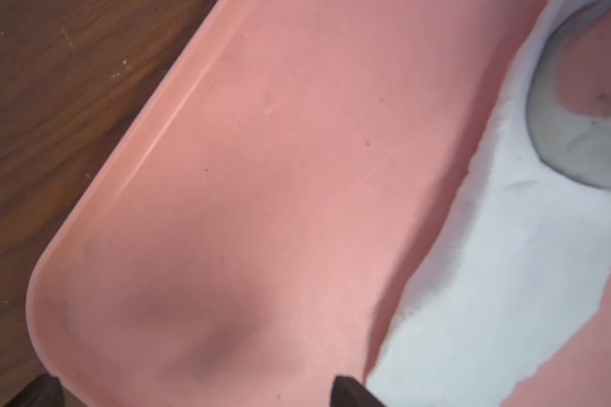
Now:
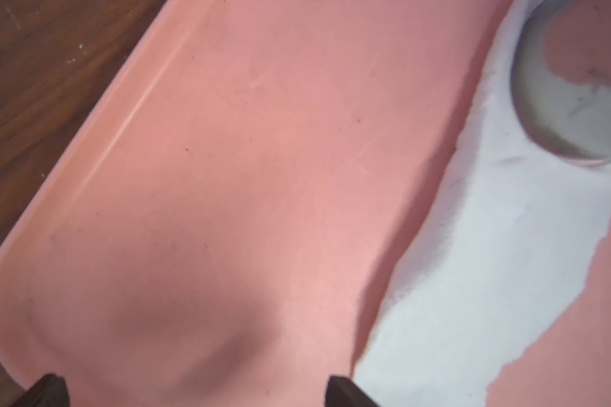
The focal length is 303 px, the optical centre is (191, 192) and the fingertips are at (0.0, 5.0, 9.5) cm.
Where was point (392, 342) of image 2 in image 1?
[403, 356]
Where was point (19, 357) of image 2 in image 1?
[53, 352]
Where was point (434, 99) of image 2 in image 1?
[441, 123]
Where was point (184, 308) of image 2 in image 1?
[200, 315]
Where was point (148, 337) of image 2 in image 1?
[168, 340]
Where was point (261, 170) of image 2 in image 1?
[275, 189]
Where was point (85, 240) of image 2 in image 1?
[113, 251]
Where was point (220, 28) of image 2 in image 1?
[238, 61]
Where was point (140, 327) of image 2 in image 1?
[162, 330]
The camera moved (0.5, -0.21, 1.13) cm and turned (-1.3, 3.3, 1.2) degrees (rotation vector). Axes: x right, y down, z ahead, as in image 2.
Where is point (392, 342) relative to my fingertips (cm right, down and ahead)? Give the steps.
Match in image 1: (403, 356)
Lens distortion: small, but non-square pixels can throw off triangulation
Estimated depth ~ 12.4 cm
Right of the camera ~ 8.2 cm
Down from the camera ~ 5.8 cm
Offset = (right, down, depth) - fingertips = (8.2, 5.8, 12.4) - (0.0, 5.0, 9.5) = (8.2, 0.8, 2.9) cm
Between the fingers? no
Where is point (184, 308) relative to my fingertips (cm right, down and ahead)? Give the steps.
Match in image 1: (200, 315)
Lens distortion: small
With the camera's turn undone = (200, 315) rotated by (1.3, -3.3, -1.2) degrees = (185, 307)
Parallax in x = 185 - 184 = 1 px, too small to triangulate
Estimated depth ~ 12.3 cm
Right of the camera ~ -0.3 cm
Down from the camera ~ 4.4 cm
Offset = (right, down, depth) - fingertips = (-0.3, 4.4, 12.3) - (0.0, 5.0, 9.5) = (-0.3, -0.6, 2.8) cm
Between the fingers? no
